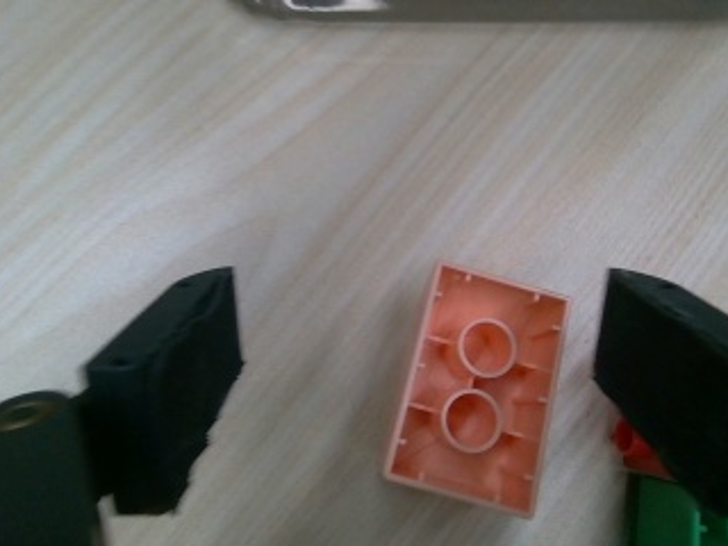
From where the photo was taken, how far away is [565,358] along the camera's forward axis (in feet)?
0.431

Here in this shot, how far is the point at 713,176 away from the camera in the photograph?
0.147 m

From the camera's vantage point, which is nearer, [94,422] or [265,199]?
[94,422]

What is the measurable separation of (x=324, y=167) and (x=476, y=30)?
0.223ft

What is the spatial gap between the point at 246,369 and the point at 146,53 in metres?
0.099

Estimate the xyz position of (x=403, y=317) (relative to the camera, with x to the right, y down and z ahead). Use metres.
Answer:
(0.011, 0.012, 0.132)

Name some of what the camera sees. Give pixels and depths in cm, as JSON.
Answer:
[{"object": "counter", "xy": [126, 149], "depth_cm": 14.0}]

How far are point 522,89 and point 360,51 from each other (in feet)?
0.168

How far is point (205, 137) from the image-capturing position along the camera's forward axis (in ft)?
0.465

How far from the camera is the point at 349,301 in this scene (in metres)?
0.132

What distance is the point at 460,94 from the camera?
5.90 inches

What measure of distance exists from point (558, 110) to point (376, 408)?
10.5 centimetres

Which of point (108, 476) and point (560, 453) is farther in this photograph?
point (560, 453)

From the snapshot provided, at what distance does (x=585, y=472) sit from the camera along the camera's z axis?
124 mm

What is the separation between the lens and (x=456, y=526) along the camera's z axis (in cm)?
12.0

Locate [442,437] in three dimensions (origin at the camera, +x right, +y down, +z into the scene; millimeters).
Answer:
(17, 36, 106)

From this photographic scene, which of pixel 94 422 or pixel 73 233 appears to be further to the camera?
pixel 73 233

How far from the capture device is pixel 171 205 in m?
0.136
